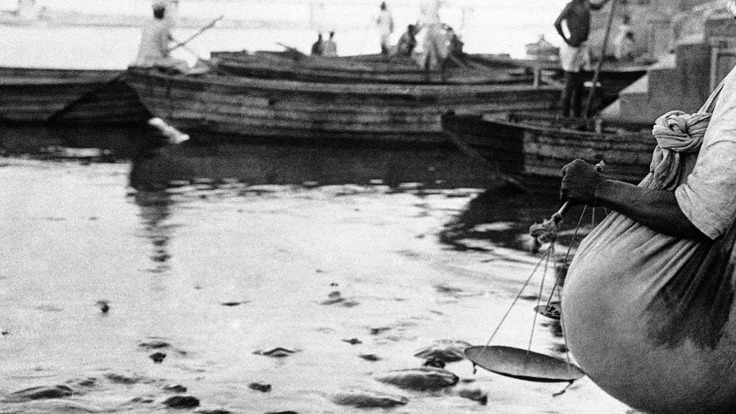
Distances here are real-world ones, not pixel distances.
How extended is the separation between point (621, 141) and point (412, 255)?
2482 millimetres

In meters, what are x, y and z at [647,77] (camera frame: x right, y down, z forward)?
(3.47, -1.60, 14.31)

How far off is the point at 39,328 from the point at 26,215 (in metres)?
5.06

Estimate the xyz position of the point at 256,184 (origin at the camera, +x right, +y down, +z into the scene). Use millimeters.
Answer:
(-1509, -301, 15629)

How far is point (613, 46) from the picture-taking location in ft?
89.1

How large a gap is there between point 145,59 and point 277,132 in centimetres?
352

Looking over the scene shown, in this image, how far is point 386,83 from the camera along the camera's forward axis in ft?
78.3

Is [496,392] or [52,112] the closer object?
[496,392]

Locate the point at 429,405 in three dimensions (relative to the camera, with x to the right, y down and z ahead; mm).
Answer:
(332, 1071, 6258)

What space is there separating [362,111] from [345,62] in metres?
4.30

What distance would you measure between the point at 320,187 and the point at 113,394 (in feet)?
30.3

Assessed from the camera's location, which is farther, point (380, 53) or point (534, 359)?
point (380, 53)

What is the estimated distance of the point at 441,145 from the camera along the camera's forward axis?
67.6 ft

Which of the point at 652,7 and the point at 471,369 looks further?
the point at 652,7

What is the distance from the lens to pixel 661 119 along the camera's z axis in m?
2.54

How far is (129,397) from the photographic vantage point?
6.33m

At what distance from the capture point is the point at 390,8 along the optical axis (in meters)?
36.3

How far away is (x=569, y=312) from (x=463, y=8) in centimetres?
3548

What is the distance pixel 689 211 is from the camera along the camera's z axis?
7.82 ft

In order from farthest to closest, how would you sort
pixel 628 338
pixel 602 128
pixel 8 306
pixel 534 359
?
pixel 602 128 > pixel 8 306 > pixel 534 359 > pixel 628 338

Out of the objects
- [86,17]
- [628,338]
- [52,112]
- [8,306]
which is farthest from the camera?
[86,17]

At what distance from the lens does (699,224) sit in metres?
2.37

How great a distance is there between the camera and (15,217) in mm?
12446
